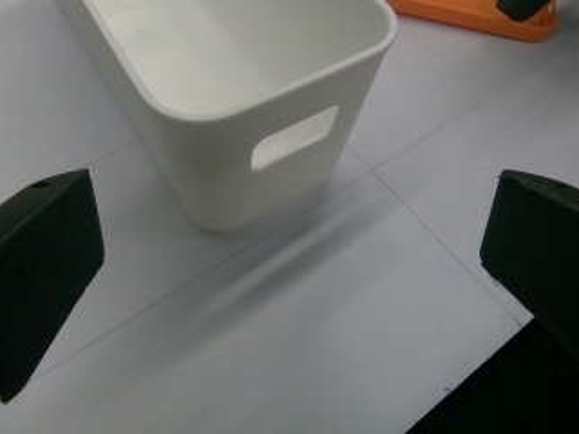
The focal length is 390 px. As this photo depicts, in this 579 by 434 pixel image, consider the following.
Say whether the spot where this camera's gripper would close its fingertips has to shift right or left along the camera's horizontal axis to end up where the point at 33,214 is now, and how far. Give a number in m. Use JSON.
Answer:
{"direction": "left", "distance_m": 0.043}

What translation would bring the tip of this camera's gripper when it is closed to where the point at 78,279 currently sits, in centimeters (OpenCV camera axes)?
(-4.3, 1.8, -2.7)

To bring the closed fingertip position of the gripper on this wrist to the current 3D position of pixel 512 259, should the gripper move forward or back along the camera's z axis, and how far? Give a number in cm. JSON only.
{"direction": "back", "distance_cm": 2.3}

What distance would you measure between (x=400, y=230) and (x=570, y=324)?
5.54 inches

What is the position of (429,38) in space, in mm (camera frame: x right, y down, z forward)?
(100, -128, 287)

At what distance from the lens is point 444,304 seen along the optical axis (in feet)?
0.64

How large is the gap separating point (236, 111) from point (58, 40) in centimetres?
22.0

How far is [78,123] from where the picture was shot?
0.23 metres

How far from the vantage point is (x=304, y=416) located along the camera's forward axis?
165 mm

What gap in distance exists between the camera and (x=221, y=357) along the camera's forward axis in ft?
0.57

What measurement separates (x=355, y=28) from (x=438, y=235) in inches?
4.45

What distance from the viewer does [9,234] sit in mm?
60

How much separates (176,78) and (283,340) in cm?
17.6

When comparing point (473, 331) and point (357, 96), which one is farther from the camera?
point (473, 331)

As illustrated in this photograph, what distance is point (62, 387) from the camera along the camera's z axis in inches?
6.33

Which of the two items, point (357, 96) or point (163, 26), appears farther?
point (163, 26)

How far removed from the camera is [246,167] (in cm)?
15.0

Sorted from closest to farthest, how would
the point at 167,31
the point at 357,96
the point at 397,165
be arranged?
the point at 357,96 → the point at 397,165 → the point at 167,31

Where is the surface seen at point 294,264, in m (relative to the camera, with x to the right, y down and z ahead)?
(0.002, 0.024, 0.197)

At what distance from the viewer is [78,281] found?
0.08 metres

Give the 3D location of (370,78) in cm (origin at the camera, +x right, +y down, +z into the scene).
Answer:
(3.0, -5.2, 14.9)

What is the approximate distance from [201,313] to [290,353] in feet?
0.15

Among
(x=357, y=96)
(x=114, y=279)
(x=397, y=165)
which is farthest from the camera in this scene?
(x=397, y=165)

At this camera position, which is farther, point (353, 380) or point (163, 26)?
point (163, 26)

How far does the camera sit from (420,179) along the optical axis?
0.750 ft

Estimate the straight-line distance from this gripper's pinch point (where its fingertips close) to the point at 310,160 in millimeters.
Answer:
76

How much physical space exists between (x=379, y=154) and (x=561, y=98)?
138mm
